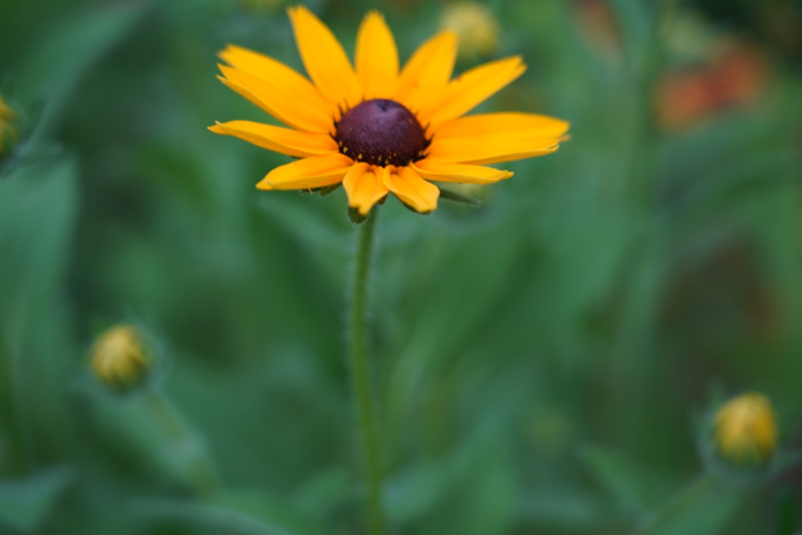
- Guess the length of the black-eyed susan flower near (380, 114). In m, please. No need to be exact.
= 0.07
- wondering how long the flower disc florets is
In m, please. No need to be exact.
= 0.02
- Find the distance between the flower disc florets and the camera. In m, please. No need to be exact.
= 0.25
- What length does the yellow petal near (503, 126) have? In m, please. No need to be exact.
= 0.03
